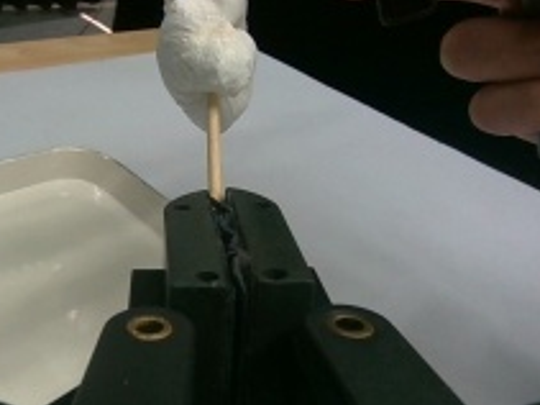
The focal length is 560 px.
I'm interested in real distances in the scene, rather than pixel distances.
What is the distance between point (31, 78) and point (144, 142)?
0.377 ft

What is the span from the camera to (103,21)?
7.883 ft

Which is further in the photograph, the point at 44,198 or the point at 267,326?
the point at 44,198

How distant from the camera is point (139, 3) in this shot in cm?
133.5

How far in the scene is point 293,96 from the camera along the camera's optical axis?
549 mm

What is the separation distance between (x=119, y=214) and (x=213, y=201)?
20.2 centimetres

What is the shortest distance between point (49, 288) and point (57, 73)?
0.828ft

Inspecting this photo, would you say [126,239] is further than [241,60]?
Yes

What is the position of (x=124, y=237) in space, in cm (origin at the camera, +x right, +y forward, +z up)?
(-7.8, 28.8, -1.8)

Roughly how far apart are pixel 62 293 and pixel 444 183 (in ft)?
1.12

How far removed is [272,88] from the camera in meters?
0.55

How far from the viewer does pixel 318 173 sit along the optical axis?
0.43 meters

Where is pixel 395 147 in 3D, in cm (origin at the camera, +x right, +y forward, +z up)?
(10.6, 51.8, 4.8)

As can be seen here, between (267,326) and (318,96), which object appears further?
(318,96)

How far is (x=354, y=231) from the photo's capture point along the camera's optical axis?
0.37 m

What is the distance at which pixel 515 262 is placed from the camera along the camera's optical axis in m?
0.41

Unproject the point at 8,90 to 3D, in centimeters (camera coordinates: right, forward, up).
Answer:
(-19.0, 38.1, 8.2)

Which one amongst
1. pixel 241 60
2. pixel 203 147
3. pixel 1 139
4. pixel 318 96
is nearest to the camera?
pixel 241 60

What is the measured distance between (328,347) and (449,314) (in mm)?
281

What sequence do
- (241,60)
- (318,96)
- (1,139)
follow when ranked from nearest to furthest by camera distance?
(241,60) < (1,139) < (318,96)

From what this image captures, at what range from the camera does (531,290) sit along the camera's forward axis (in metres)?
0.39

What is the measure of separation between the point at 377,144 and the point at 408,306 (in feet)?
0.70

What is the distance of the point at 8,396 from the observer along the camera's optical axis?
18.9cm
